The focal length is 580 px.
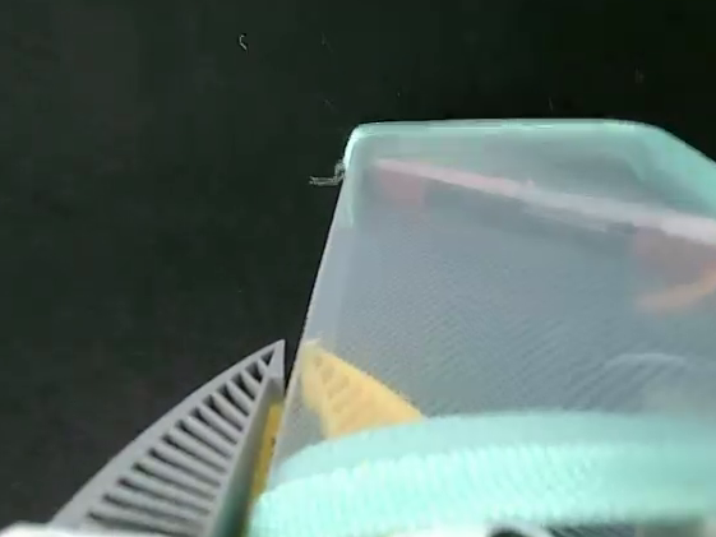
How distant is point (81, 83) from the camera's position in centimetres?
24.8

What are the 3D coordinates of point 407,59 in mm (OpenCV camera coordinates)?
(21, -87, 244)

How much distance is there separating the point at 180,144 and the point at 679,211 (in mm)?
194

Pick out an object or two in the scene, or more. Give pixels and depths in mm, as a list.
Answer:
- pink stick [543, 200]: 200 mm
- pouch [504, 316]: 183 mm

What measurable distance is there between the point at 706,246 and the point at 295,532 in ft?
0.576

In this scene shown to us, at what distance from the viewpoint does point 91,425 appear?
272 millimetres

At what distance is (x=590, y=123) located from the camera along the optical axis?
0.741ft

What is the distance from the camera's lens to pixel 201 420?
0.296 feet

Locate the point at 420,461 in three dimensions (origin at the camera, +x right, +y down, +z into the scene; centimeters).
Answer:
(0.8, 2.5, 7.6)

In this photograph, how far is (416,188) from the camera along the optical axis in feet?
0.642

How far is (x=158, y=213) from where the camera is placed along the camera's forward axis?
25.6 cm

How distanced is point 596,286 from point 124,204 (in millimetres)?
195

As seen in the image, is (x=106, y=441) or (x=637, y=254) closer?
(x=637, y=254)

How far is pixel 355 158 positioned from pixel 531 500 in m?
0.156

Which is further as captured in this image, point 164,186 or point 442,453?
point 164,186

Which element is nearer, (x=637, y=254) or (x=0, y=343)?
(x=637, y=254)

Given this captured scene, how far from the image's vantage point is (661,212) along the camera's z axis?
19.8 cm

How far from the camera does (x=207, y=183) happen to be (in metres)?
0.253
